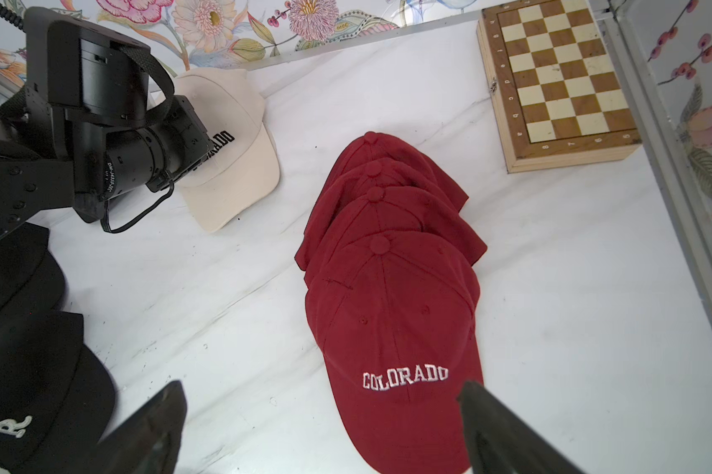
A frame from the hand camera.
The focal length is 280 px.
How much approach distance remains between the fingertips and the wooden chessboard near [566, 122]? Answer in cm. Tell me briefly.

Around 29.2 cm to go.

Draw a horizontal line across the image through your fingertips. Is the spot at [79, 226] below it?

No.

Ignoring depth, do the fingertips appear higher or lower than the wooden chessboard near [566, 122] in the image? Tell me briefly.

The fingertips are lower in the image.

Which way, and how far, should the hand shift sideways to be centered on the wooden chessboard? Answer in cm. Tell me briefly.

It's 28.5 cm right.

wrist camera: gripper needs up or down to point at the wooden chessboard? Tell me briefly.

Looks like up.

